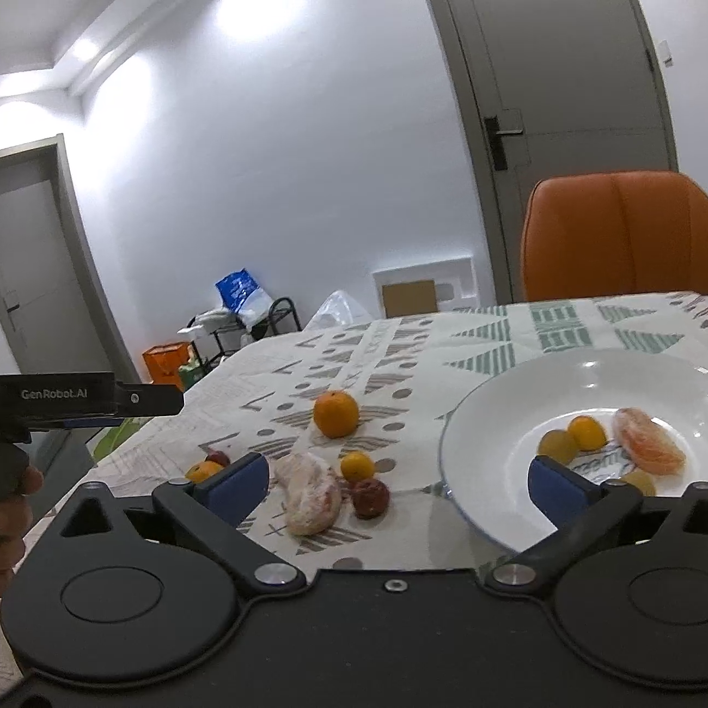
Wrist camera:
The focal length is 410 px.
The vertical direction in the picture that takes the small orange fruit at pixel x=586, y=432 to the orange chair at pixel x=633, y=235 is up.
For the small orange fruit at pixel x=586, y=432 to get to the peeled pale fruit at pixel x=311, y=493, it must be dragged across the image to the left.
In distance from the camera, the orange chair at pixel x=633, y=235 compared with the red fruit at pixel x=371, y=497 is farther.
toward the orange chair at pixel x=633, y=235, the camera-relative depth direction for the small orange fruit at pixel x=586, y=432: farther
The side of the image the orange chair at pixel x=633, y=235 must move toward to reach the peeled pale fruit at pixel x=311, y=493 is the left.
